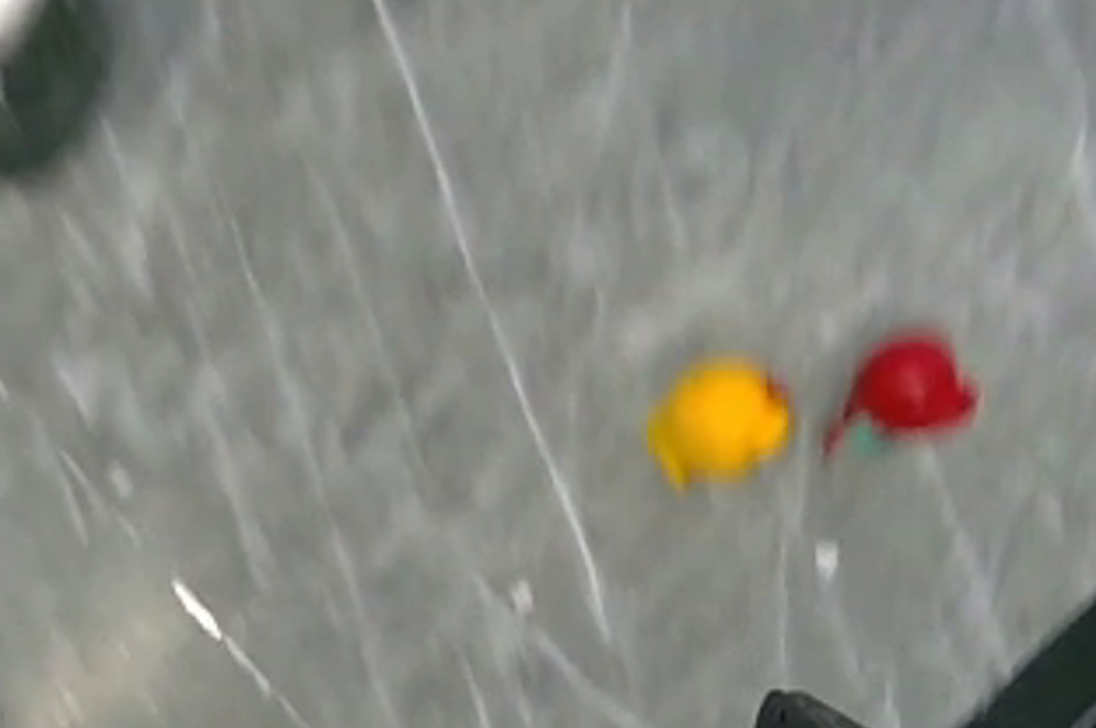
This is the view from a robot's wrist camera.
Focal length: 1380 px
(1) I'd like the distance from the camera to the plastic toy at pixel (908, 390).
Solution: 436 millimeters
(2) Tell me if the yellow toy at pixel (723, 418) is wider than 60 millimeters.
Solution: no
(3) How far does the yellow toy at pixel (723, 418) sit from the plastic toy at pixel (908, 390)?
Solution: 63 millimeters
